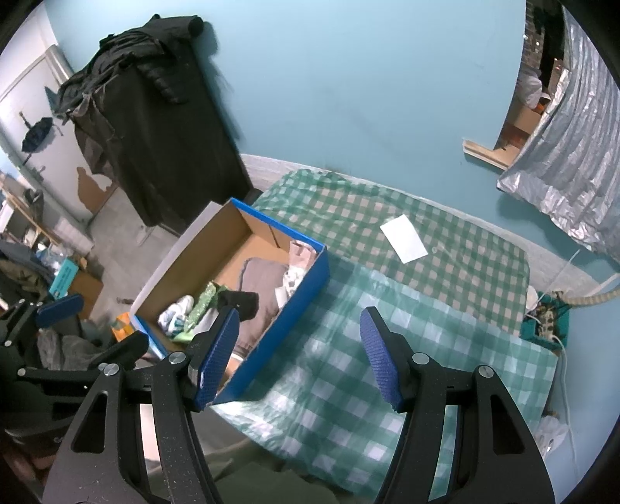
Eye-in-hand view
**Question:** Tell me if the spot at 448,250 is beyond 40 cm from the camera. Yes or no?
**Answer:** yes

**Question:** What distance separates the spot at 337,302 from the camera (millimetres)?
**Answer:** 429 mm

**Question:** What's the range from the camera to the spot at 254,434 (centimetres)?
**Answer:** 32.3 cm

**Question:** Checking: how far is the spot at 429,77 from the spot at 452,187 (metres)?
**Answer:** 0.419 m

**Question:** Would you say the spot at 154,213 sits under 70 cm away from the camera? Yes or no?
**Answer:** no

